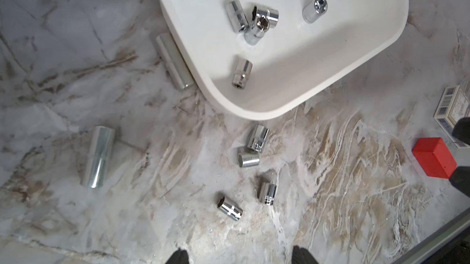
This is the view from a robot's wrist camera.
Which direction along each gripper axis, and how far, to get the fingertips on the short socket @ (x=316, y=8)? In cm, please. right 8.4 centimetres, up 10.7 centimetres and forward 21.0 centimetres
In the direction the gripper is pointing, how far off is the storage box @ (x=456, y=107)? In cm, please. approximately 26.1 centimetres
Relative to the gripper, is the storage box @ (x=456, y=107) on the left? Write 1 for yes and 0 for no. 0
